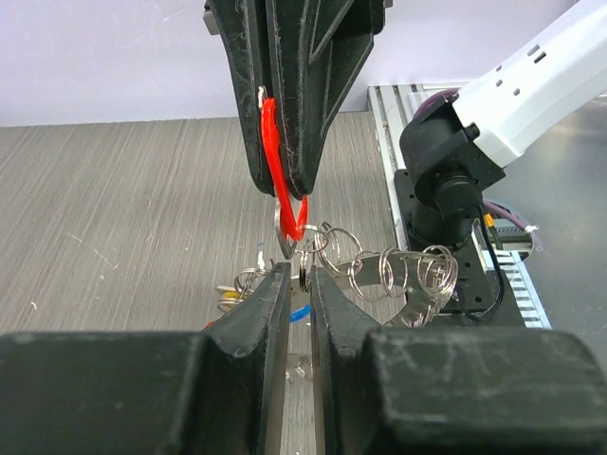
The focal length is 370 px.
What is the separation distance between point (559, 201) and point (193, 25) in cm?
55.0

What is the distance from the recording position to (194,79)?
2.002 feet

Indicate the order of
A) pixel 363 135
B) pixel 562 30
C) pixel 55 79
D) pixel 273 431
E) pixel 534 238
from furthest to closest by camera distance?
pixel 55 79, pixel 363 135, pixel 534 238, pixel 562 30, pixel 273 431

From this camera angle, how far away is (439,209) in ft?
1.123

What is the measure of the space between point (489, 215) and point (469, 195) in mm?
152

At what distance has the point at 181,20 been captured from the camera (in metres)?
0.539

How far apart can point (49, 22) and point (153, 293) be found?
1.480 ft

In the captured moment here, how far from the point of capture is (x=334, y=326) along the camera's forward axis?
8.4 centimetres

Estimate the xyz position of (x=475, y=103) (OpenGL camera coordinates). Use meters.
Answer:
(0.136, 0.099, -0.291)

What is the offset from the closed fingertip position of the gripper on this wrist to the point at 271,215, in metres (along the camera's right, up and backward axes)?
(-0.037, 0.033, -0.307)

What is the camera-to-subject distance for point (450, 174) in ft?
1.004

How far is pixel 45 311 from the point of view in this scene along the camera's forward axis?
39.0cm

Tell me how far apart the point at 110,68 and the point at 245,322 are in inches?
25.76

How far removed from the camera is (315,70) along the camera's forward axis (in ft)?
0.377

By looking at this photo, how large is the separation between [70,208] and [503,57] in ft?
2.219

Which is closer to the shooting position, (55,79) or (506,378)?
(506,378)

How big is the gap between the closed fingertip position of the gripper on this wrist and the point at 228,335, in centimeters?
7.4

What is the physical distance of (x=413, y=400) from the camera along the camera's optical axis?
0.031 meters

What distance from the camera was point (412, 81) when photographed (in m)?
0.617

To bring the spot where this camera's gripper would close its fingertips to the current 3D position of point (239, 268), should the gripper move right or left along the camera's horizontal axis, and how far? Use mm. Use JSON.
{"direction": "left", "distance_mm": 68}

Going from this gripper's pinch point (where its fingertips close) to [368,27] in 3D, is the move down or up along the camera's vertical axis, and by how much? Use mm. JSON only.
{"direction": "up", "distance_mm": 94}

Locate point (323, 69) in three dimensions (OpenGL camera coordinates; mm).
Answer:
(7, 55, -127)

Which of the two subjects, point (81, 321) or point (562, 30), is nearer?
point (562, 30)

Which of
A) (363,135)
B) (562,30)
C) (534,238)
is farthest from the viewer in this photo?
(363,135)

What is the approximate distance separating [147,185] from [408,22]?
443 millimetres

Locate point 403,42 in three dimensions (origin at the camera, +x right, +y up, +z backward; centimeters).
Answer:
(15.3, 28.7, -56.7)

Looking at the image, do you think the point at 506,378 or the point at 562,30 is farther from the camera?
the point at 562,30
